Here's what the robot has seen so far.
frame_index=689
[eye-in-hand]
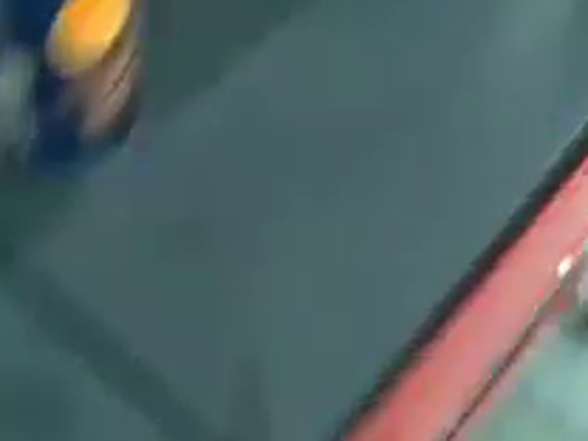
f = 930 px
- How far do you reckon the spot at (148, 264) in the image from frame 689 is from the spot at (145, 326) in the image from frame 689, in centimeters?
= 2.7
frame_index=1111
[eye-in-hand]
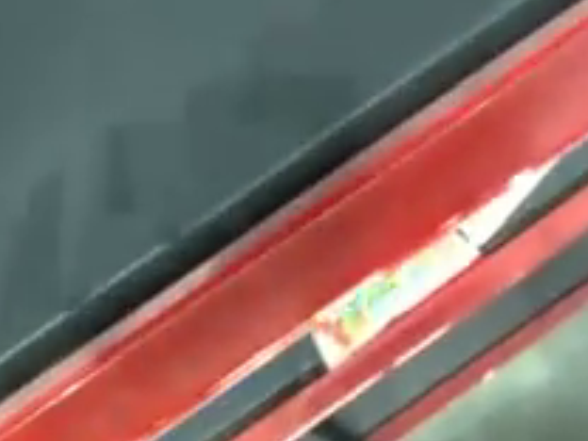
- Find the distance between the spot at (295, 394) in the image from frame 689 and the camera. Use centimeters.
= 32.7
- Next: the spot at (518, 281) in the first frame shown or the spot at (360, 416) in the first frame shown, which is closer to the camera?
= spot at (360, 416) in the first frame shown
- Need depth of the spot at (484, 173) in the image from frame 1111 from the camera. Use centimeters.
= 24.8
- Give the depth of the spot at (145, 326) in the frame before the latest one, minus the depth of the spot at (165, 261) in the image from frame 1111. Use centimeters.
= 11.4
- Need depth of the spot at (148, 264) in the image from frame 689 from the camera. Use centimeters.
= 35.1
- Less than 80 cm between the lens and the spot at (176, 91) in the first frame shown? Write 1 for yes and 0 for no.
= 1
